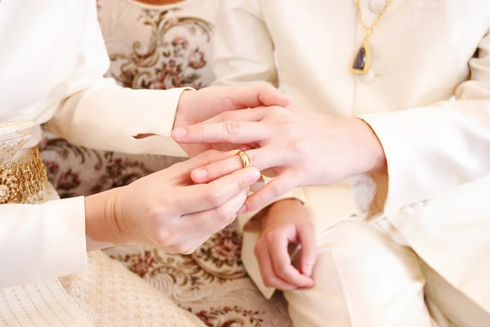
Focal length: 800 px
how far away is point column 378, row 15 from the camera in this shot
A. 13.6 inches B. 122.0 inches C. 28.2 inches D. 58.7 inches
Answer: C
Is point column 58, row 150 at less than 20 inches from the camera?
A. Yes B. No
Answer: B
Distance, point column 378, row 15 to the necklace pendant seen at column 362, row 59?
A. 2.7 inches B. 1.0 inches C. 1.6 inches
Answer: C
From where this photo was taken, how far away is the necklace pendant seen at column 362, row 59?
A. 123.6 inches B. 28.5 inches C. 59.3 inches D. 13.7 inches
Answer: B
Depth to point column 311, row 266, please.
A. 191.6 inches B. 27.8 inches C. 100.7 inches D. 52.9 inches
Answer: B
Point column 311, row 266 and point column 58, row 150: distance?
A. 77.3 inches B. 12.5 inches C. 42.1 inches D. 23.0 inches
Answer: B
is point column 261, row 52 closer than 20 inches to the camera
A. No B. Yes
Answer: A
